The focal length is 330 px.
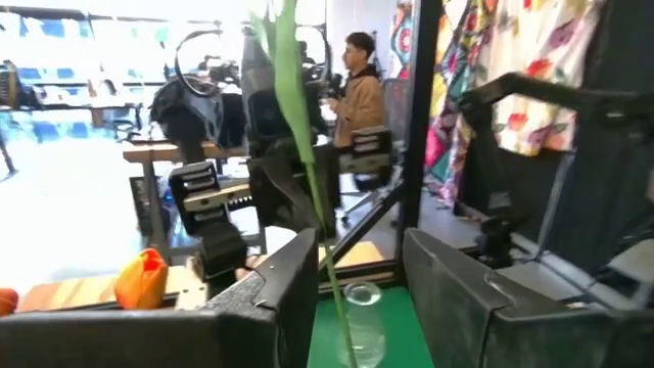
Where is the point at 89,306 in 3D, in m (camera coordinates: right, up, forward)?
(-0.450, -0.221, 0.611)

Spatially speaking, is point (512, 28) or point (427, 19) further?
point (512, 28)

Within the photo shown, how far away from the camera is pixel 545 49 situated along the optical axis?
201.1 centimetres

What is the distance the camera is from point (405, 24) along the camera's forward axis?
3227 millimetres

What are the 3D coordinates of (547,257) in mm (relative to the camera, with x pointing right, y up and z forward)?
(1492, -480, 2260)

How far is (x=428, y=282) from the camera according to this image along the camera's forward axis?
8.5 cm

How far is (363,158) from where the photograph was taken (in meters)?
0.278

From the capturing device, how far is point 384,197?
2.010ft

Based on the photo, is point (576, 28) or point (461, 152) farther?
point (461, 152)

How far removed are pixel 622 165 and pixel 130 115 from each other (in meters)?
4.336

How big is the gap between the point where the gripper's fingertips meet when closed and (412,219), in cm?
54.7

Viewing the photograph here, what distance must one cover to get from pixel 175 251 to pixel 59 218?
1.491 m

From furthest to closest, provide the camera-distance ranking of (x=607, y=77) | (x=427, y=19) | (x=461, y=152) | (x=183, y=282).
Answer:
(x=461, y=152) → (x=607, y=77) → (x=183, y=282) → (x=427, y=19)

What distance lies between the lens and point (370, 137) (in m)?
0.282

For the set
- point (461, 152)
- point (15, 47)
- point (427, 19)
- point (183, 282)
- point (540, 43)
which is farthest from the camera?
point (15, 47)

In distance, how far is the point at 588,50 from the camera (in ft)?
6.082

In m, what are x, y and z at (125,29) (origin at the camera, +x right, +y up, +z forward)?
(-2.234, 1.721, 3.562)

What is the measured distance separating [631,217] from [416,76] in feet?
6.425

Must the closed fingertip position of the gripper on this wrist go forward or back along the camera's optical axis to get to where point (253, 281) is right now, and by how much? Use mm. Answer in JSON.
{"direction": "back", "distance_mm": 41}

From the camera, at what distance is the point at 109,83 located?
3.581 meters

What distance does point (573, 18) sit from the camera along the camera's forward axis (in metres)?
1.848

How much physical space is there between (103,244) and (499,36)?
3.193 metres

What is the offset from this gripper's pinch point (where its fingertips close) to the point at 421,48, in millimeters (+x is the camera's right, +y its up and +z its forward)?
(134, 239, 414)

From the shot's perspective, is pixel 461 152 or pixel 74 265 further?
pixel 461 152

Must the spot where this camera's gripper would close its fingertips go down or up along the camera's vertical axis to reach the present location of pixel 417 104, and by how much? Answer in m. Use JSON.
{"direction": "up", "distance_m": 0.157}

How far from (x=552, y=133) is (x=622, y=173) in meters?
0.433

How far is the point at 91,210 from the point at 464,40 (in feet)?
11.297
